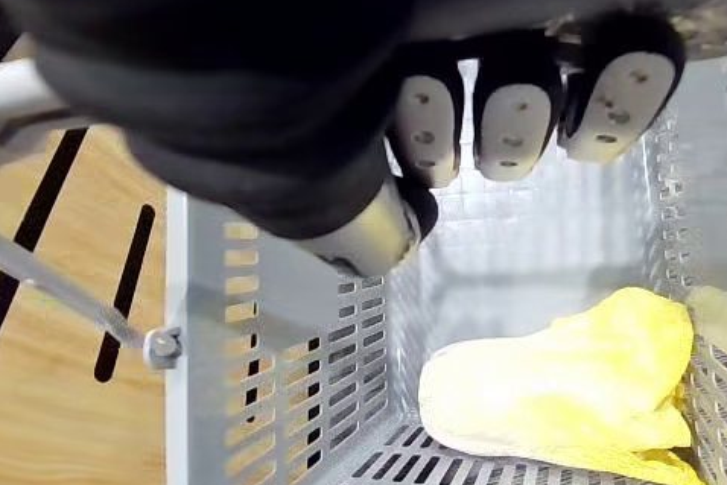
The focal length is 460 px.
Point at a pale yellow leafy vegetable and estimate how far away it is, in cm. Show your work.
Position in the image: (572, 391)
Endpoints: (441, 348), (680, 395)
Size in pixels = √((680 - 441)² + (395 - 348)²) = 244 px
Real size ≈ 15.0 cm
Distance from the camera = focal length · real size / size in pixels = 460 · 15.0 / 244 = 28.3 cm
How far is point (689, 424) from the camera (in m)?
0.236
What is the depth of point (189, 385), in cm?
20.6
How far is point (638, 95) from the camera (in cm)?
8.3
